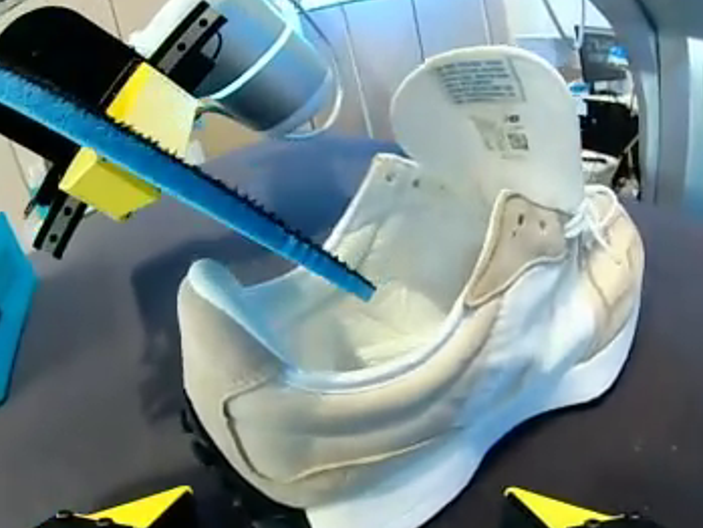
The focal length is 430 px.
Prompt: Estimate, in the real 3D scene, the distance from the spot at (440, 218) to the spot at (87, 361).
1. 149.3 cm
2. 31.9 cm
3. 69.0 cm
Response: 2

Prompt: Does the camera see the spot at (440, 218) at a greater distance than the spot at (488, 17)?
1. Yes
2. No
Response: 2

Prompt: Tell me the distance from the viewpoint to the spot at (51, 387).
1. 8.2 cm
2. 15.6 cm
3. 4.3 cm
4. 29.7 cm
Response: 4

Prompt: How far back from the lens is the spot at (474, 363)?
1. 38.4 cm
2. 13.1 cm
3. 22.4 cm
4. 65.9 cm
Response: 2

